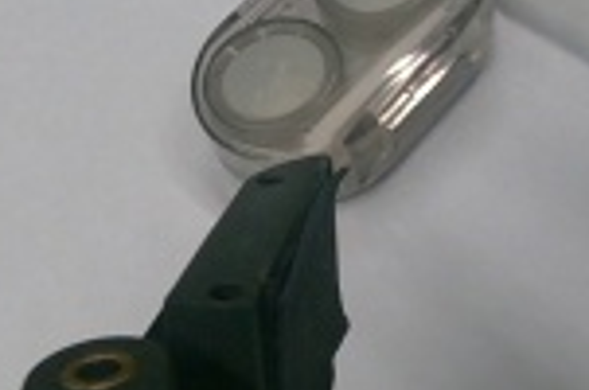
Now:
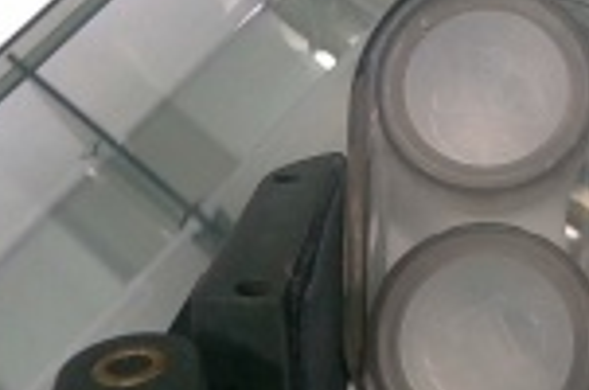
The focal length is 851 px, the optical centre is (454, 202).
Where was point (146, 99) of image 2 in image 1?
out of view
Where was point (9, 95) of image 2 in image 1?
out of view
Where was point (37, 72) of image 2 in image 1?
out of view
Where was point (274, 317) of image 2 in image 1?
on the gripper
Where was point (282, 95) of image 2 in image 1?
out of view
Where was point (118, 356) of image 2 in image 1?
on the gripper
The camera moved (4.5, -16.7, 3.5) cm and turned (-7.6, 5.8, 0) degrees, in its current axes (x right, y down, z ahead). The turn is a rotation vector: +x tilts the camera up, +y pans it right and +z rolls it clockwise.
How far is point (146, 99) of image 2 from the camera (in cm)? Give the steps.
Same point in image 1: out of view, so can't triangulate
Depth by eye ≈ 18.6 cm
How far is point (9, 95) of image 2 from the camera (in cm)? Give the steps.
Same point in image 1: out of view, so can't triangulate
Depth by eye ≈ 18.7 cm
